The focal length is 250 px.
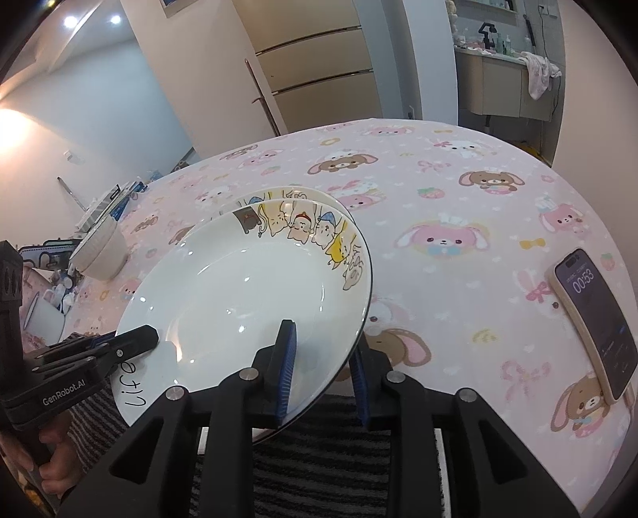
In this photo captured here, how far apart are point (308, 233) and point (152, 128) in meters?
3.618

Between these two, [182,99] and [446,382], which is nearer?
[446,382]

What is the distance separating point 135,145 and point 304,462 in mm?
3423

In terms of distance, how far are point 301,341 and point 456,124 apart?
156.1cm

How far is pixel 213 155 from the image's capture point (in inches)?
69.09

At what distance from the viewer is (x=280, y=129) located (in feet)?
4.610

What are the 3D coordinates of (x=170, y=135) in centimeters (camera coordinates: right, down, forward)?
(-214.0, -189.1, 271.1)

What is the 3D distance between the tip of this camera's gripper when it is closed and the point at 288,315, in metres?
0.028

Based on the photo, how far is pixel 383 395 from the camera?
0.069m

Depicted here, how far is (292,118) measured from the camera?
1116 mm

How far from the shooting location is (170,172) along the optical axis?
9.220 feet

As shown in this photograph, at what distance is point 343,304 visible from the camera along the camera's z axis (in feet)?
0.409

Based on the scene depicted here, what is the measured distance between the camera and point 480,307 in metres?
0.153

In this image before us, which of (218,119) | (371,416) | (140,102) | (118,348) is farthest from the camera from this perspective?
(140,102)

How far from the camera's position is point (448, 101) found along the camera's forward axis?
1000 mm

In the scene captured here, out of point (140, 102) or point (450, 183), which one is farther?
point (140, 102)

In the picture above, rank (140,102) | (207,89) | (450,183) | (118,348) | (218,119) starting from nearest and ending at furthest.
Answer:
(118,348) → (450,183) → (207,89) → (218,119) → (140,102)

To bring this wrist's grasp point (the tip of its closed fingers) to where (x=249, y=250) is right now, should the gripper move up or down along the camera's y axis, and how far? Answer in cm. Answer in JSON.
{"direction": "up", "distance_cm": 5.0}

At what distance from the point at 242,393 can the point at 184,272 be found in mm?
166

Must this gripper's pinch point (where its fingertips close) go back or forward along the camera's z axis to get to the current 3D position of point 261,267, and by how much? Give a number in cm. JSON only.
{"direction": "forward", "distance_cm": 5.4}

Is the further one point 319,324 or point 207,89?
point 207,89

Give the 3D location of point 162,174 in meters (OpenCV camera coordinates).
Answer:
(-2.087, -1.237, 2.661)

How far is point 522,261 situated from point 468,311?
0.080 metres

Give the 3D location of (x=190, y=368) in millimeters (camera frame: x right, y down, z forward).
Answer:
(-88, 72, 143)

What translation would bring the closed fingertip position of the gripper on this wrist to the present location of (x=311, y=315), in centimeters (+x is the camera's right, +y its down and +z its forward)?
(-0.5, -0.8, 1.1)

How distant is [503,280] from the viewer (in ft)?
0.521

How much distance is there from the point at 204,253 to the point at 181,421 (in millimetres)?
174
